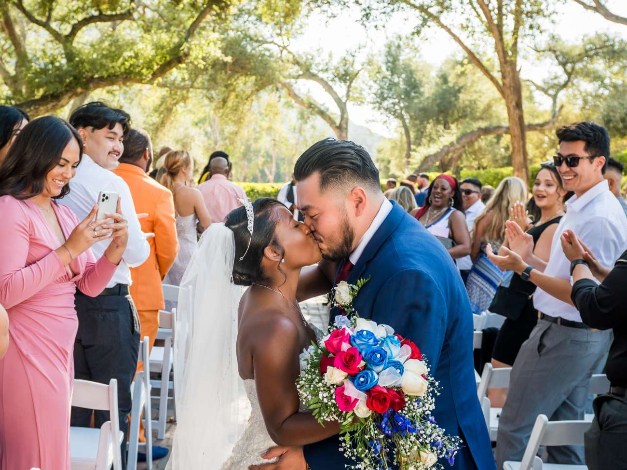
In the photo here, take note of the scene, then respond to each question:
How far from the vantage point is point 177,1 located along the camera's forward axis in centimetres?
1473

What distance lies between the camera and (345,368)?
2.19 meters

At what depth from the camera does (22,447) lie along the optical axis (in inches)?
124

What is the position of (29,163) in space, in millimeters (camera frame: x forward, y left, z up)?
(3231, 1255, 317)

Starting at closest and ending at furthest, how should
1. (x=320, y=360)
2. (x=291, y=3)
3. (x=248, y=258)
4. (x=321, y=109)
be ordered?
1. (x=320, y=360)
2. (x=248, y=258)
3. (x=291, y=3)
4. (x=321, y=109)

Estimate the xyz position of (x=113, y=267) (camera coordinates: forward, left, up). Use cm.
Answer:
(353, 97, -16)

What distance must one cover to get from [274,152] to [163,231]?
70.1 meters

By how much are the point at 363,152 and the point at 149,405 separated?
280 centimetres

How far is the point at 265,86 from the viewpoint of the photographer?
24.9 metres

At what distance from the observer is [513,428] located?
422 cm

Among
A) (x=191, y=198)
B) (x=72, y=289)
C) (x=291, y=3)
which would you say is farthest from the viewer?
(x=291, y=3)

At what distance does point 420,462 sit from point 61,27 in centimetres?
2396

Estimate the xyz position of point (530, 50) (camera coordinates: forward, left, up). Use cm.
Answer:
(2043, -594, 506)

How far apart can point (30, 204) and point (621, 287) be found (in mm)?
2510

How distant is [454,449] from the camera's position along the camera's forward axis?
93.9 inches

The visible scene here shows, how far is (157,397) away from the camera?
6.45m

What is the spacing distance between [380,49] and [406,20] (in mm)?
17387

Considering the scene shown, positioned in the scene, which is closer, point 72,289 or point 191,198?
point 72,289

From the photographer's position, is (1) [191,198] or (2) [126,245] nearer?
(2) [126,245]

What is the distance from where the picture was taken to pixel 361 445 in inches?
89.9

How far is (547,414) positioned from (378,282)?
2231mm

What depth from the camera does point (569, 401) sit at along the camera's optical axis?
14.2 feet
